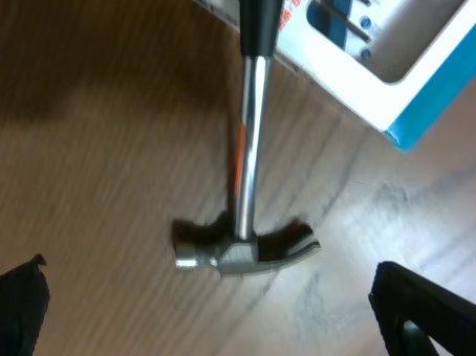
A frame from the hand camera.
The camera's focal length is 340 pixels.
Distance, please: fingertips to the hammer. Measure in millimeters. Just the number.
69
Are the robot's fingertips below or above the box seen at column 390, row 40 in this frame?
below
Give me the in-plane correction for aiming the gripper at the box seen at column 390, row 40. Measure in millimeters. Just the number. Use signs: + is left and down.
(-72, -61)
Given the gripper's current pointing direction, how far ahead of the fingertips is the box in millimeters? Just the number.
70
